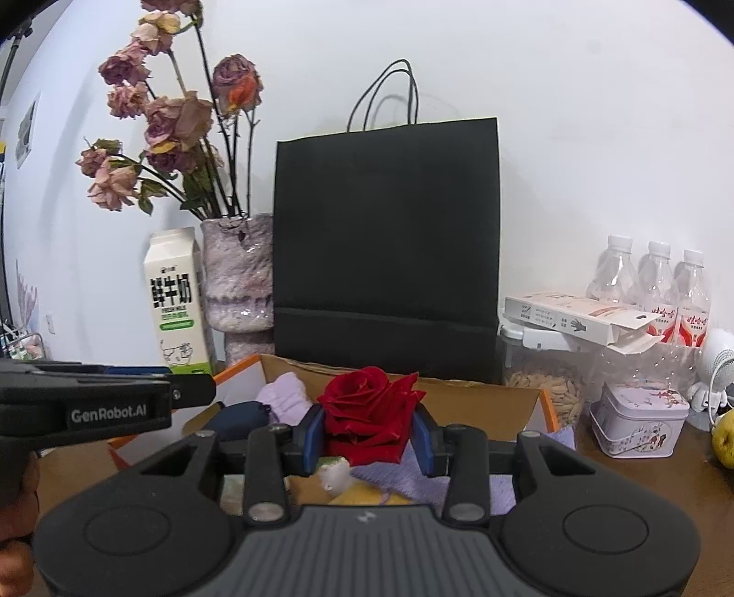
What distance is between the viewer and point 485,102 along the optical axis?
344 mm

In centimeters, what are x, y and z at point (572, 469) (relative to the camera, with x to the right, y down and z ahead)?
(5.2, 3.5, 7.0)

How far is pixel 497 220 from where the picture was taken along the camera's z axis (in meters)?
0.278

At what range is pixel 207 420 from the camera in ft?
1.025

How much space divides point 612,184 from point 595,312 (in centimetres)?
19.8

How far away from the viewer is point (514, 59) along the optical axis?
307 millimetres

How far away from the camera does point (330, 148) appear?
1.076 ft

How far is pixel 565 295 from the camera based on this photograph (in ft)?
1.131

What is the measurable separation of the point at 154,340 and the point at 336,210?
594 millimetres

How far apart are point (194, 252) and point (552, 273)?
463 mm

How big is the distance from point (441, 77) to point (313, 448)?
1.509 feet

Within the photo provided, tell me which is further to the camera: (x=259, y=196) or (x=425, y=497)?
(x=259, y=196)

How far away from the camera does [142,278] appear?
2.114ft

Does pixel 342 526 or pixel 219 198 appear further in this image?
pixel 219 198

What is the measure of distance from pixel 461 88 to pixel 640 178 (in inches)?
10.25

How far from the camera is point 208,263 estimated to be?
39.6 centimetres

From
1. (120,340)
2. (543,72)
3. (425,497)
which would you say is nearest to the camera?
(425,497)

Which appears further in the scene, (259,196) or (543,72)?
(259,196)

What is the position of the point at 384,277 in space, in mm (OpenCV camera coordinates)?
(17, -54, 341)

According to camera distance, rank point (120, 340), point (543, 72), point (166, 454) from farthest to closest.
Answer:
point (120, 340) → point (543, 72) → point (166, 454)

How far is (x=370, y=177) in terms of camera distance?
1.049ft

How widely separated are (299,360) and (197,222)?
362mm

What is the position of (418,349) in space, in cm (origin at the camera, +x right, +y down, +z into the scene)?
(5.1, 1.8, 34.5)
